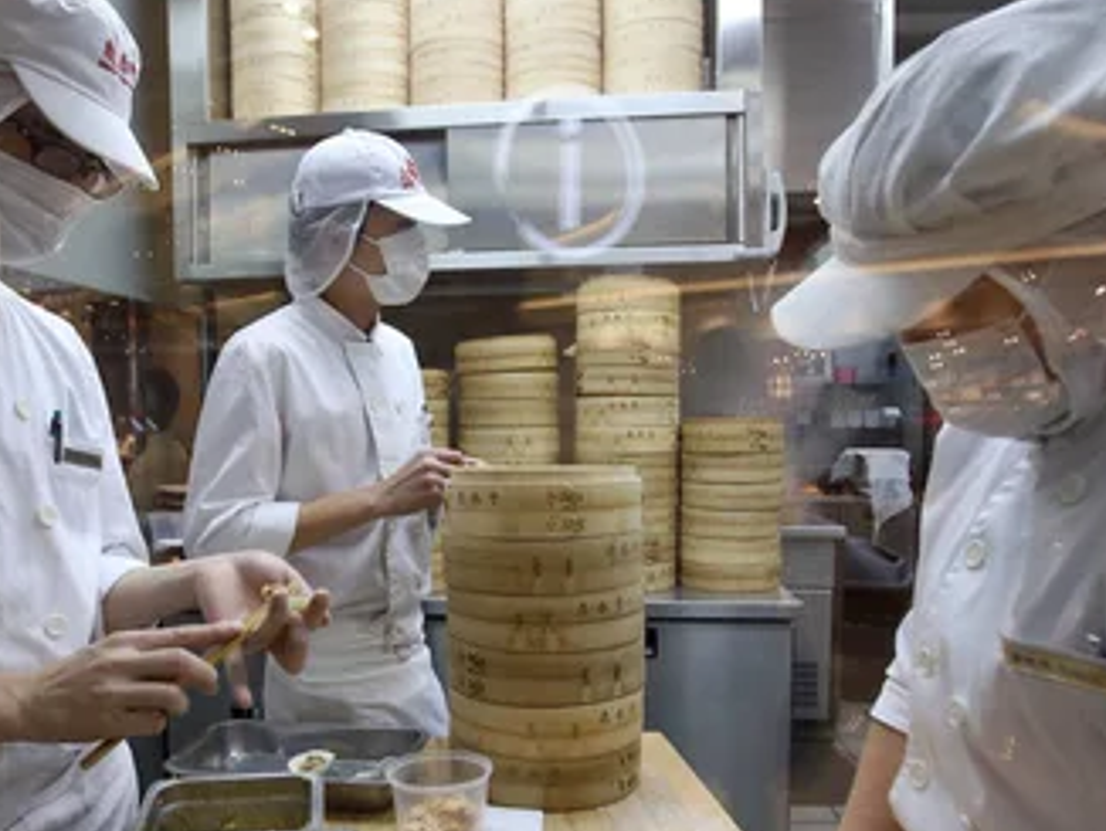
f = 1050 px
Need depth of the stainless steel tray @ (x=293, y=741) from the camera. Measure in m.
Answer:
1.26 meters
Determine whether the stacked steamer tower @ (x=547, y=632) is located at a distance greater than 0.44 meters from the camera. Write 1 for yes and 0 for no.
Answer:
1
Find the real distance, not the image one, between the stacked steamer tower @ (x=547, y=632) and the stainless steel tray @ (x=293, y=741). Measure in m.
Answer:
0.37 meters
